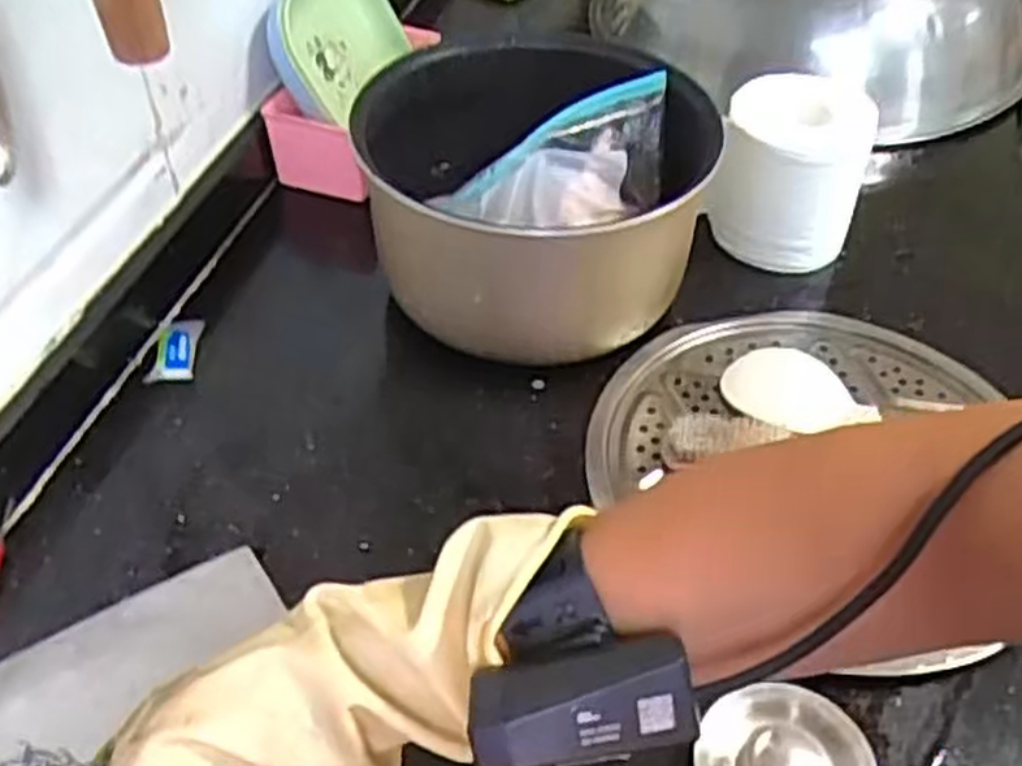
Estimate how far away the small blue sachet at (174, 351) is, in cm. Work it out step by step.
Opposite edges: (182, 319), (168, 383)
Physical size: about 4.3 cm
Size in the image = sqrt((182 - 168)^2 + (383 - 319)^2) = 66 px
Focal length: about 1010 px
Depth = focal length * physical size / size in the image = 1010 * 4.3 / 66 = 65.8 cm
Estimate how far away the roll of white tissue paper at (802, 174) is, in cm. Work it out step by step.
Opposite edges: (791, 73), (791, 274)
Physical size: about 14.7 cm
Size in the image = 274 - 73 = 201 px
Depth = focal length * physical size / size in the image = 1010 * 14.7 / 201 = 73.9 cm
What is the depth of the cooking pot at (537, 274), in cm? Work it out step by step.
Opposite edges: (350, 140), (722, 140)
Physical size: about 25.1 cm
Size in the image = 722 - 350 = 372 px
Depth = focal length * physical size / size in the image = 1010 * 25.1 / 372 = 68.1 cm
